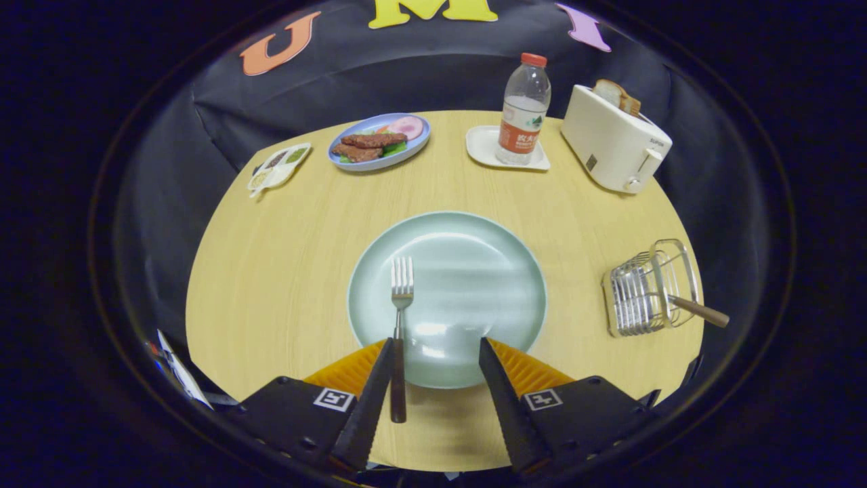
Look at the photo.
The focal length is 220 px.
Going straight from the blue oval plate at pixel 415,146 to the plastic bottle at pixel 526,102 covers 193 mm.
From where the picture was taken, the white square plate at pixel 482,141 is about 360 mm away.
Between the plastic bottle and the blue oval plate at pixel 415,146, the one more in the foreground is the plastic bottle.
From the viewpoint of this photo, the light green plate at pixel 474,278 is 231 mm away.
